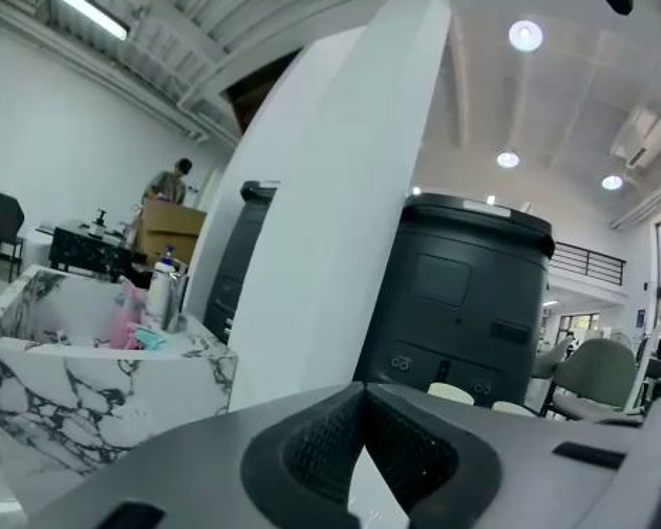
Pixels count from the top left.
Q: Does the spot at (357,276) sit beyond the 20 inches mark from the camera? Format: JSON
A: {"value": false}
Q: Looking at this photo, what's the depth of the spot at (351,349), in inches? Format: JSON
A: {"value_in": 18.6}
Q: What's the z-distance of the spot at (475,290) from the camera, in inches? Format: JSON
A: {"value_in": 19.0}
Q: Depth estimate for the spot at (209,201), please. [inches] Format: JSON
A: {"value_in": 130.3}
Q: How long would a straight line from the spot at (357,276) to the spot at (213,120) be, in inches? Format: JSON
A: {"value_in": 134.8}
